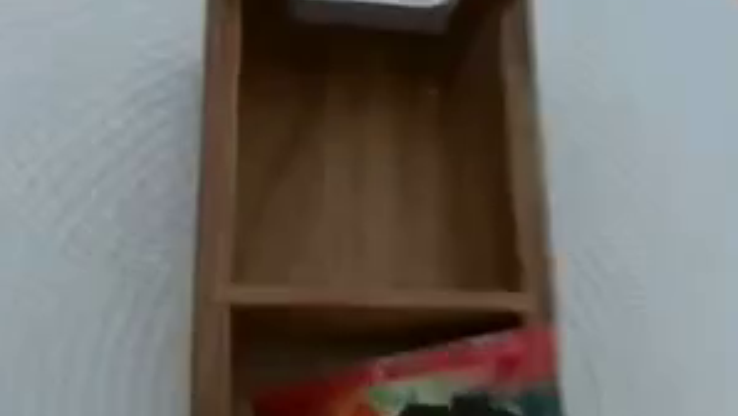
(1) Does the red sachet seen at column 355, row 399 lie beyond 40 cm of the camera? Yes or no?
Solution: no
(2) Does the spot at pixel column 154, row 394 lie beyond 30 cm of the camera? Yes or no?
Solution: no
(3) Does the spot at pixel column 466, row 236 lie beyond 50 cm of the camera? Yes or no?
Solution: no
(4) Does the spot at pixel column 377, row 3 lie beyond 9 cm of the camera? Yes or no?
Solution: yes
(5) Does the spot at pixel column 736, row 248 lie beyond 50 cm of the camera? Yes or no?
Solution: no
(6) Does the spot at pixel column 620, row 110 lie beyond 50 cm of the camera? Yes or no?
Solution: no
